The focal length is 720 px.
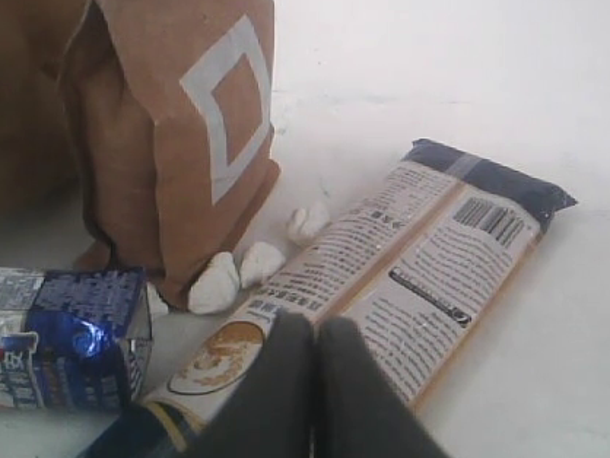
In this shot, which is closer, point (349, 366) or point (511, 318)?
point (349, 366)

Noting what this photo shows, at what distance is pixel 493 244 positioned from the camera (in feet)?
1.200

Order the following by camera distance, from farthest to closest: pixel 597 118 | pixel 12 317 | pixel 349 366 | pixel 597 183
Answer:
pixel 597 118 → pixel 597 183 → pixel 12 317 → pixel 349 366

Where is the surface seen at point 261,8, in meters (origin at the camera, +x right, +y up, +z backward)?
(-0.022, 0.111, -0.356)

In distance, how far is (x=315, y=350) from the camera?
4.08 inches

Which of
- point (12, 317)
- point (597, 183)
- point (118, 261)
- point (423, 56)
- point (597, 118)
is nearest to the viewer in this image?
point (12, 317)

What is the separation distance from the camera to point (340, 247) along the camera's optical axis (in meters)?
0.351

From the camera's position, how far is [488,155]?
46.3 cm

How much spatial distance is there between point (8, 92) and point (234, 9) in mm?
111

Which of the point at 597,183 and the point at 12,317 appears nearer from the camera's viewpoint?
the point at 12,317

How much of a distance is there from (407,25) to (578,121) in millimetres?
184

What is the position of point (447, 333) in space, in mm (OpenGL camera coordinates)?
(63, -46, -320)

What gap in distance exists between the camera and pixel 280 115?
49.3 cm

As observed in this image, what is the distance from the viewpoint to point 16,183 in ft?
1.172

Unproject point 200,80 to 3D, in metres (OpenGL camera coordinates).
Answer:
(-0.045, 0.064, -0.308)

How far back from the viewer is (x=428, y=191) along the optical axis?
391 millimetres

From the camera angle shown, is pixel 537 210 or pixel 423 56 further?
pixel 423 56

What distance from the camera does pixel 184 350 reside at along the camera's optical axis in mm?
336

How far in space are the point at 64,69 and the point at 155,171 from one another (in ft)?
0.176

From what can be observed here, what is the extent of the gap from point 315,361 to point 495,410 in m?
0.236

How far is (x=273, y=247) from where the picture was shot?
39.0cm

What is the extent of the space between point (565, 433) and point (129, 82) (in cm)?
22.7

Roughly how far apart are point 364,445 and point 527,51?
0.555m
